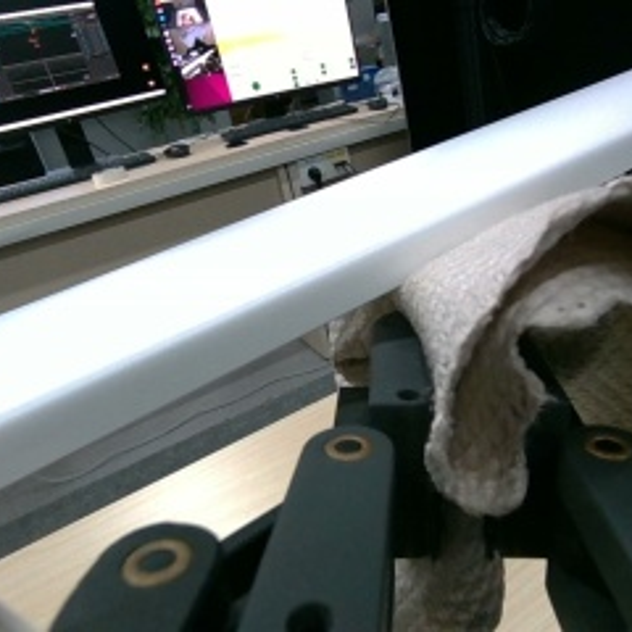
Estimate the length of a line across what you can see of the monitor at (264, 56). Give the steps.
Actual size ≈ 61.6 cm
Endpoints: (167, 56), (356, 56)
Size in pixels = 356 − 167 = 189 px
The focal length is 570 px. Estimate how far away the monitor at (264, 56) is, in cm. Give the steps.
Depth = focal length × actual size ÷ size in pixels = 570 × 61.6 ÷ 189 = 185.8 cm
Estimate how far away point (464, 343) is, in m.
0.070
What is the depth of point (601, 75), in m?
1.235
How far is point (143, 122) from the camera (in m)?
1.946
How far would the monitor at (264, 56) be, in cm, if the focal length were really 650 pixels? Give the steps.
Depth = focal length × actual size ÷ size in pixels = 650 × 61.6 ÷ 189 = 211.9 cm
